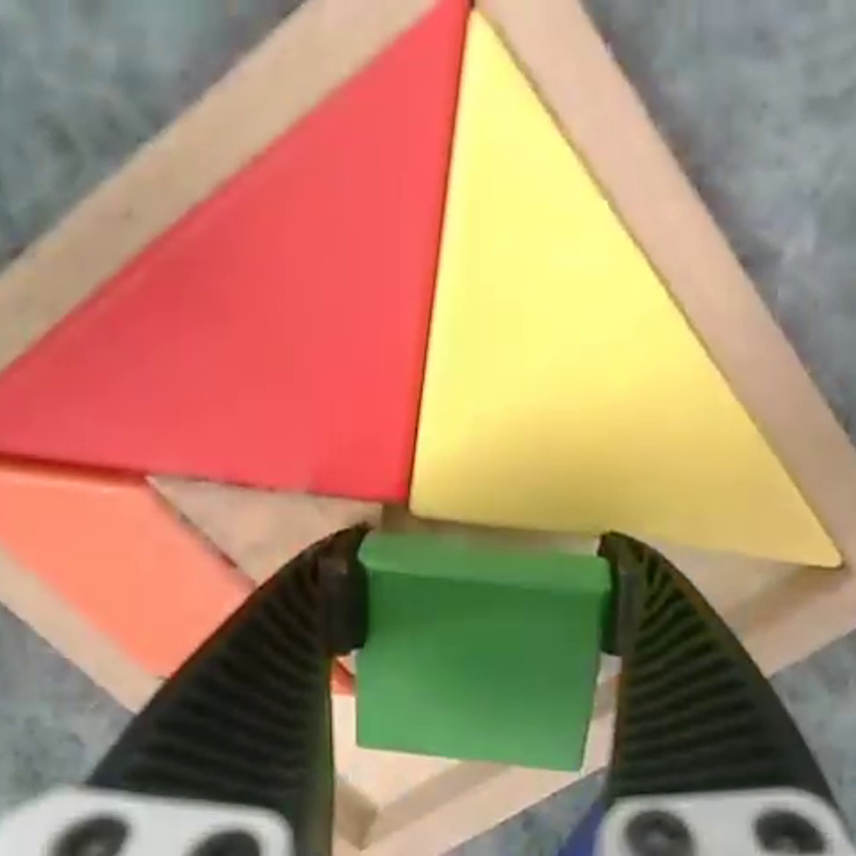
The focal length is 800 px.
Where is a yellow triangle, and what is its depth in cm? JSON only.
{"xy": [578, 414], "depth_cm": 11.4}
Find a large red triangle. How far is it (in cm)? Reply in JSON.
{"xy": [250, 355], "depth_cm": 10.8}
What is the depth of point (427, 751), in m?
0.121
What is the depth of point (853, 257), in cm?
11.6
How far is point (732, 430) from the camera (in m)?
0.116
